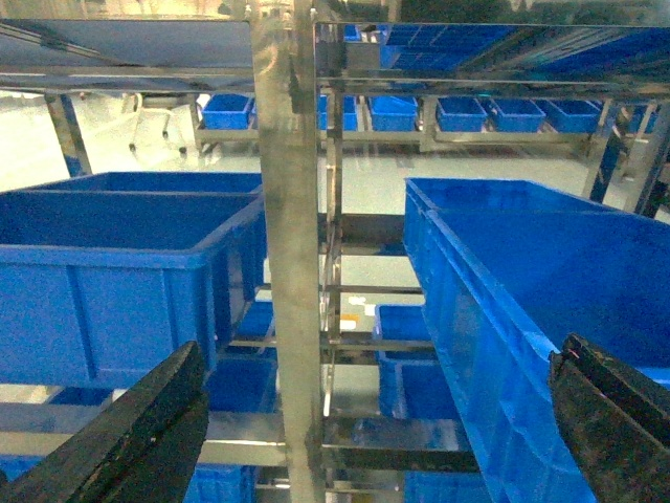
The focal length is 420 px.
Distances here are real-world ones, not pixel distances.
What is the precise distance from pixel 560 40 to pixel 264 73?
0.237 meters

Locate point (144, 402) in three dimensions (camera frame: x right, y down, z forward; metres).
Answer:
(-0.037, 0.026, 0.077)

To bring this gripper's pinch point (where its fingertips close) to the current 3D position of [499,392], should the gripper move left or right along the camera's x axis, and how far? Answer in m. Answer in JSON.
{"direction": "right", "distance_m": 0.115}

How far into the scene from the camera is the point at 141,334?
1.502ft

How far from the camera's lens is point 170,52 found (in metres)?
0.399

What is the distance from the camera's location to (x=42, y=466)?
0.067 meters

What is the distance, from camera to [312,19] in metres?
0.241

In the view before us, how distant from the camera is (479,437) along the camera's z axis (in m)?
0.398

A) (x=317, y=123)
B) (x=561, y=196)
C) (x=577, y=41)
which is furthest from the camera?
(x=561, y=196)

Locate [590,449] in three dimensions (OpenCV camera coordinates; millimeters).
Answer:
(50, 38, 86)

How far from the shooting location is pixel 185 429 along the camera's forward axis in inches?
3.51

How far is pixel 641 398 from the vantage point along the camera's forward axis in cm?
7.5

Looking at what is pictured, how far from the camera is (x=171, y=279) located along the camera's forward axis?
1.428 ft

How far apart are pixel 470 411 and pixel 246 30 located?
1.260ft

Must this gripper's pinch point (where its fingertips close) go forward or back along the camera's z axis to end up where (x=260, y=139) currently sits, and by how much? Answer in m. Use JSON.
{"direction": "forward", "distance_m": 0.171}

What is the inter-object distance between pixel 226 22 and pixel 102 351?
38.5 centimetres

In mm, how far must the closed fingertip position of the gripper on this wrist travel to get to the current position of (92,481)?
61

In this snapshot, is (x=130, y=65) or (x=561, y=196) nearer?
(x=130, y=65)

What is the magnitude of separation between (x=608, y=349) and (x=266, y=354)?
2.336 ft

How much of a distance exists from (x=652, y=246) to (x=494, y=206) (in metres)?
0.516

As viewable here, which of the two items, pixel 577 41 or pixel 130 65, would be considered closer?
pixel 577 41

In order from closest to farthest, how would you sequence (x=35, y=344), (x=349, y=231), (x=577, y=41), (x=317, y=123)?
(x=317, y=123) < (x=577, y=41) < (x=35, y=344) < (x=349, y=231)

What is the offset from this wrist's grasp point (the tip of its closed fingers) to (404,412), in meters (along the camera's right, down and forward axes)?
(0.114, 0.297, 0.794)

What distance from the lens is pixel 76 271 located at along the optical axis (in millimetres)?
435

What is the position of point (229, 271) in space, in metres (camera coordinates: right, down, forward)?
(-0.151, 0.014, 0.550)

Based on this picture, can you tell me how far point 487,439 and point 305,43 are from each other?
348 millimetres
